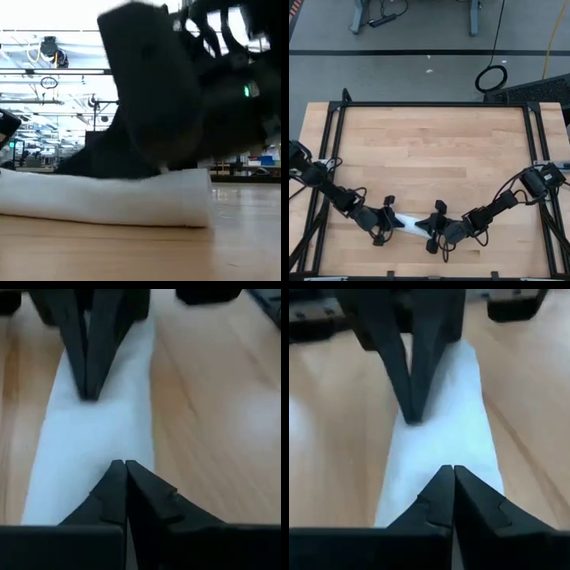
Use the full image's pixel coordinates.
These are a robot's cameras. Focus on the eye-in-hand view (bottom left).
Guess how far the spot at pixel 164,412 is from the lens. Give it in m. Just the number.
0.174

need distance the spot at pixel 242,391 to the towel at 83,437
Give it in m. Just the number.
0.133

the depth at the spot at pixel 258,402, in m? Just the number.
0.199

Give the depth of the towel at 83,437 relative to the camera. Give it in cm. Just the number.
12.7

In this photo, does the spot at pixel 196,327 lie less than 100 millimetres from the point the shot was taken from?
No

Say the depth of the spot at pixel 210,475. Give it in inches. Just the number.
6.0

